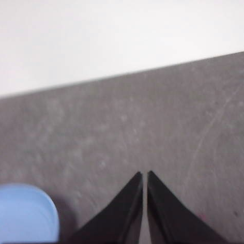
Q: left or right for the blue plate at (13, 214)
A: left
Q: up/down in my cam frame to face the blue plate at (13, 214)
A: down
Q: How far must you still advance to be level with the blue plate at (13, 214) (millimeters)? Leave out the unit.
A: 131
